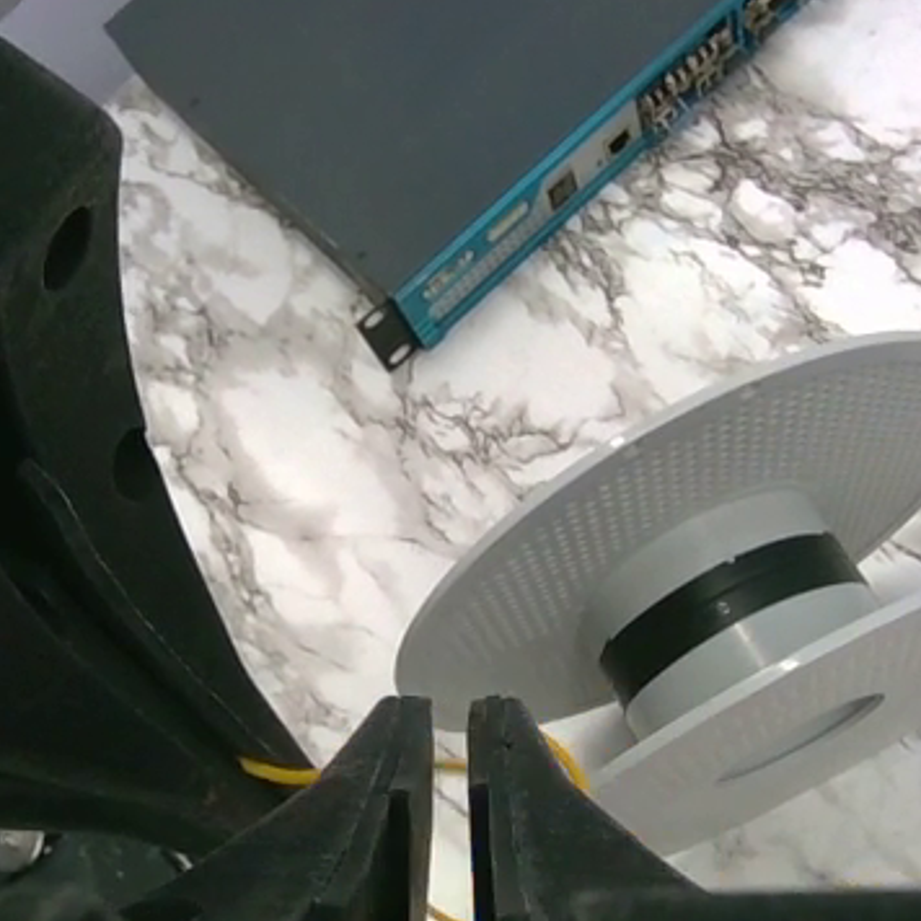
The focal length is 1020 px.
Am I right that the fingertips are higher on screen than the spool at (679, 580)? No
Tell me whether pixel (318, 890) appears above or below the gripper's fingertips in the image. Below
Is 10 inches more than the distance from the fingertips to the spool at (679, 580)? Yes
